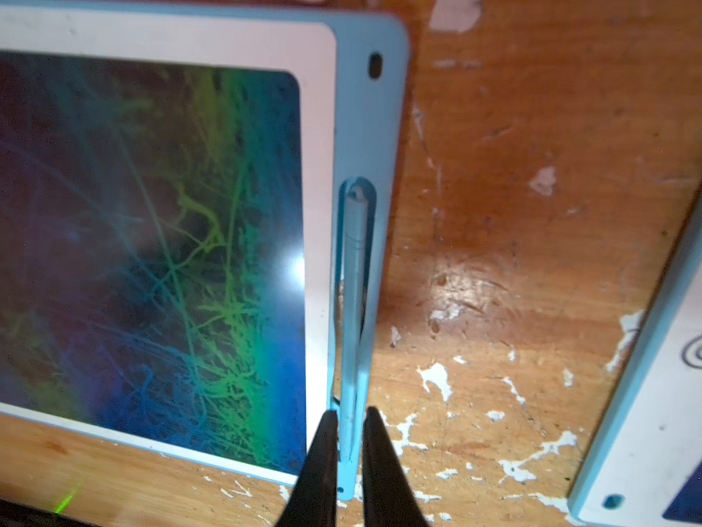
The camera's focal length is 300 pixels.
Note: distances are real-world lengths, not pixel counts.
Judging from the image, how far is the point at <556, 83> from the point at <306, 251>?

7.4 centimeters

Report the depth value at the writing tablet near <122, 229>.

10.1 centimeters

is the camera less than 18 centimeters away from the point at <350, 278>
Write 1 for yes and 0 for no.

1

distance the writing tablet near <122, 229> and the point at <34, 479>

28.9 centimeters

How far is the point at <650, 35> from where the picture was taken?

5.7 centimeters

